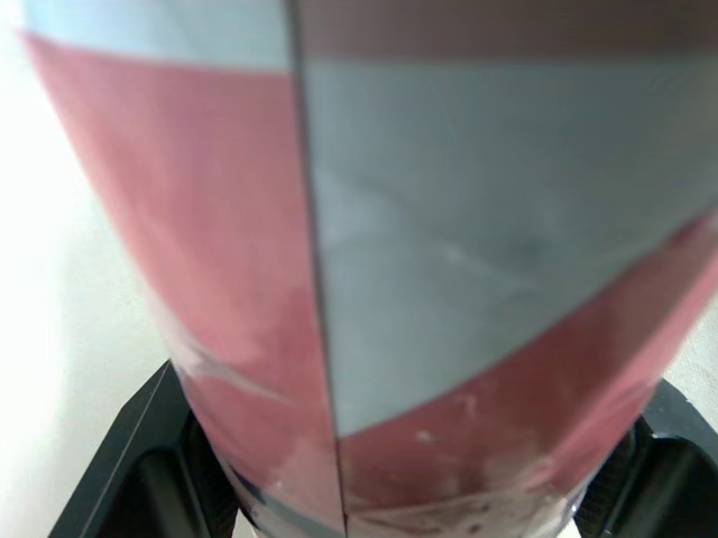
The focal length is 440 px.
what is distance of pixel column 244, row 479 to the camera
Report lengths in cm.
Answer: 6.5 centimetres.
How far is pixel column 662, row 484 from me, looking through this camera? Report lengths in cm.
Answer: 6.1 centimetres.
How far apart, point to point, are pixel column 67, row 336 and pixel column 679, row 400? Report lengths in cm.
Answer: 15.6 centimetres.
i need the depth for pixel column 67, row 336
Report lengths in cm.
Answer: 13.7 centimetres.
